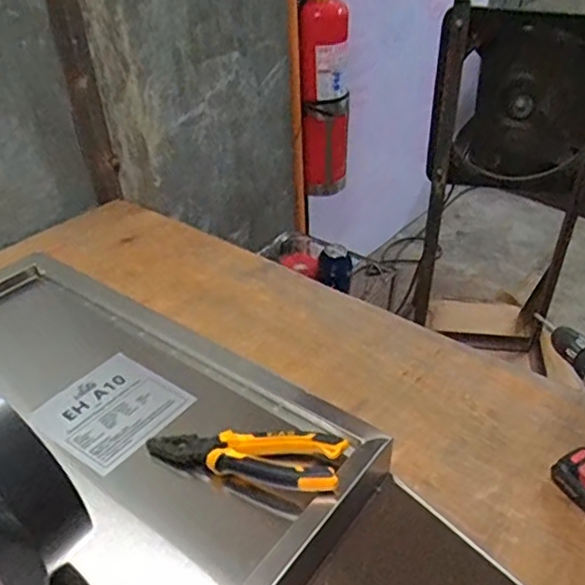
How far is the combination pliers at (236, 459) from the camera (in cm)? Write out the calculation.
Edge pixels: (145, 445), (340, 458)
Real size parallel to the image plane ≈ 15.9 cm
Size in pixels = √((340 − 145)² + (458 − 445)²) = 195 px
Focal length ≈ 620 px
Distance = focal length × real size ÷ size in pixels = 620 × 15.9 ÷ 195 = 50.6 cm
